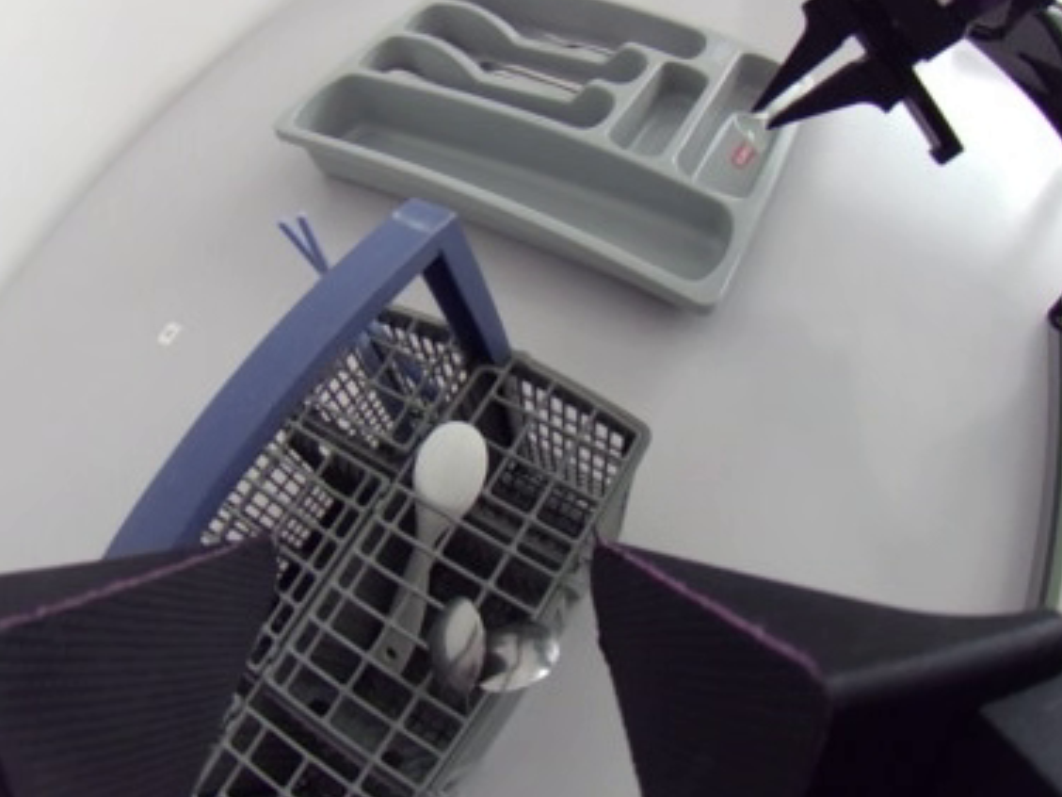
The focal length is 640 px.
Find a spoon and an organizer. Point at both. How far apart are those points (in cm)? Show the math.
Spoon: at (453, 450), depth ~ 22.7 cm
Organizer: at (636, 179), depth ~ 41.0 cm
Gap in the image plane ~ 20.3 cm
Depth gap = 41.0 - 22.7 = 18.3 cm
Straight-line distance = sqrt(gap in the image plane**2 + depth gap**2) = sqrt(20.3**2 + 18.3**2) = 27.3 cm
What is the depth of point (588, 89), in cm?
44.8
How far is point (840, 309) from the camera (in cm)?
37.2
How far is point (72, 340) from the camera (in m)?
0.476
